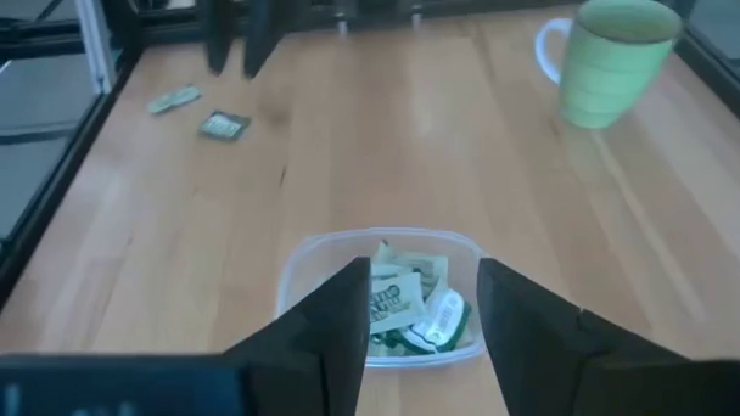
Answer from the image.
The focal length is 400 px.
If the gripper moves 0.15m in the direction it points, is it still short of the green mug, or not? yes
In 3D, how far are the fingertips from the green-and-white packet near [398, 310]? Answer in m. No need to be exact. That's about 0.17m.
which way to nudge the arm for the green mug, left or right Easy: right.
